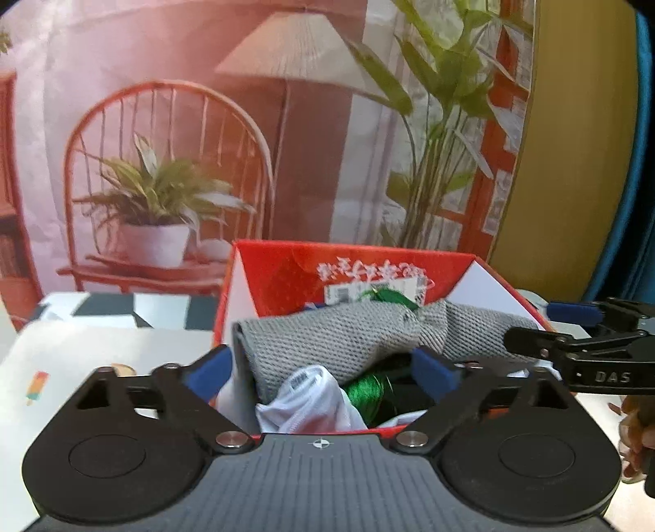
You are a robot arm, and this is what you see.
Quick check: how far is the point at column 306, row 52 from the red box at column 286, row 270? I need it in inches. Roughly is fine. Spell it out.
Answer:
thirteen inches
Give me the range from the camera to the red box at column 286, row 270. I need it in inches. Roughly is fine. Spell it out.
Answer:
thirteen inches
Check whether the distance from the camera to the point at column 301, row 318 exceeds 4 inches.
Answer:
yep
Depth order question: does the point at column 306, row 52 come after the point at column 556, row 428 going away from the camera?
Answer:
yep
